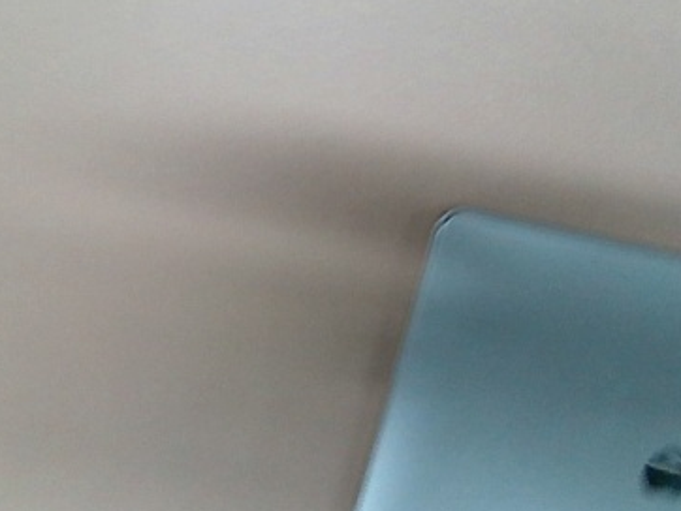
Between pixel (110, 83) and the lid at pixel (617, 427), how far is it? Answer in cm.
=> 30.7
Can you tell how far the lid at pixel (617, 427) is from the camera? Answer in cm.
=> 38.9
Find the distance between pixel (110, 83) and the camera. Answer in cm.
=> 33.4
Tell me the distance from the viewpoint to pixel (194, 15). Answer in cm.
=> 32.6
